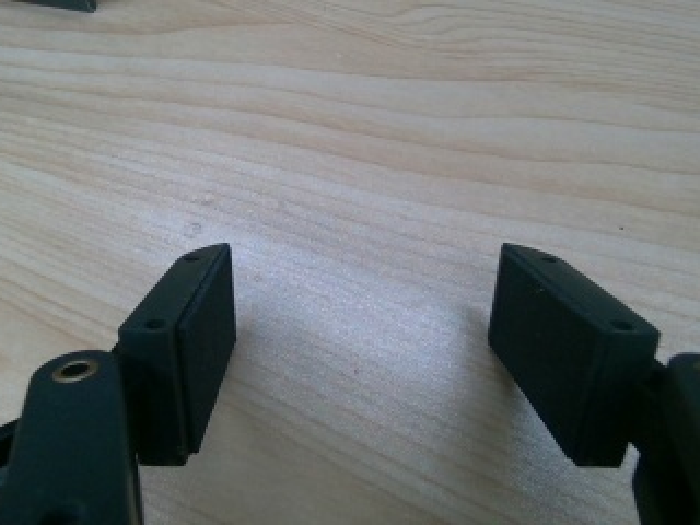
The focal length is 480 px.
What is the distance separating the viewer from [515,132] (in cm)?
14.4

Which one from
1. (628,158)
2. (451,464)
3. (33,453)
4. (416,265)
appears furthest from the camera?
(628,158)

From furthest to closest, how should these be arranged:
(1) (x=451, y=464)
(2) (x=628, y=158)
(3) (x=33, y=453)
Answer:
(2) (x=628, y=158), (1) (x=451, y=464), (3) (x=33, y=453)

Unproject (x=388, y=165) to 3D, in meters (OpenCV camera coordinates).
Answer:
(0.011, -0.028, 0.136)

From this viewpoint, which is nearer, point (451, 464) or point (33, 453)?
point (33, 453)

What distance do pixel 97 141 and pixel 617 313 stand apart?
13.7 centimetres

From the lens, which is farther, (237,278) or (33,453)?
(237,278)

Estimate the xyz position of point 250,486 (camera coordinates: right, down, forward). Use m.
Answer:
(-0.020, 0.045, 0.094)

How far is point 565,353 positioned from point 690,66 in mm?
141

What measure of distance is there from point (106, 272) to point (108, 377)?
64 mm

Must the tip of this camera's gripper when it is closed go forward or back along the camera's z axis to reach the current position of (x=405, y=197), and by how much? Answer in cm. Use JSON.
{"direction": "forward", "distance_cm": 1.8}

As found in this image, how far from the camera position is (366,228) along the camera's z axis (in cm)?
12.5

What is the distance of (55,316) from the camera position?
4.33 inches

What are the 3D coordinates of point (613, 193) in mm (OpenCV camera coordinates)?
(72, -19, 135)

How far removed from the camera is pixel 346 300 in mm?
115

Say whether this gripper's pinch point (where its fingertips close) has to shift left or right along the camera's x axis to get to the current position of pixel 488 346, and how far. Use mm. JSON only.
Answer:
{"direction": "right", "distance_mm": 29}

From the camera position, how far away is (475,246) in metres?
0.124

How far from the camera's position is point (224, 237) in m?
0.122

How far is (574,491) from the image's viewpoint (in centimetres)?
9.7

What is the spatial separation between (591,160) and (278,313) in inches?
3.92

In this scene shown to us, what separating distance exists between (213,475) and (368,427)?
0.033 meters

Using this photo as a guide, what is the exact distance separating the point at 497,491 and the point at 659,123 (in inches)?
4.74

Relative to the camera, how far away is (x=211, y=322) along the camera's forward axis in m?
0.079

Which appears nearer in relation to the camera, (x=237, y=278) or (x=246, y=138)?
(x=237, y=278)

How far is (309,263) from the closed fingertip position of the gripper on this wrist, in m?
0.016

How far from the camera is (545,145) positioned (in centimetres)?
14.2

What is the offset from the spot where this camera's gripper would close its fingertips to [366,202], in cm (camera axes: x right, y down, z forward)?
(0.1, -2.3, 1.6)
